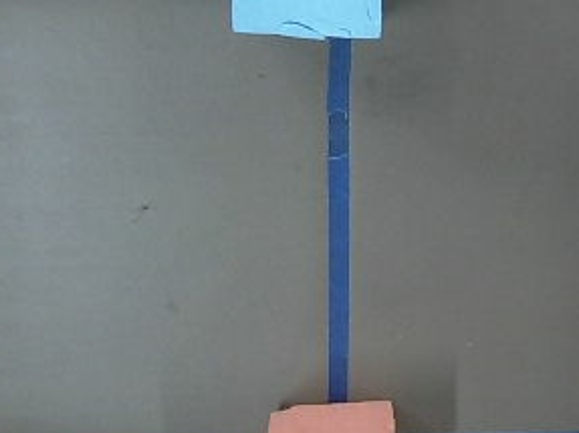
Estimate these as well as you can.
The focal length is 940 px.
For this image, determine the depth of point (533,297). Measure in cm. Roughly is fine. 46 centimetres
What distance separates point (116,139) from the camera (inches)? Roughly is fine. 18 inches
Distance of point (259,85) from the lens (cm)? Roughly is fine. 44 centimetres
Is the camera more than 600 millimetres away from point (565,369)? no
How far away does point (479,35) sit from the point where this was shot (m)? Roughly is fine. 0.42 metres
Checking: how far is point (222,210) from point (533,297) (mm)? 159 millimetres
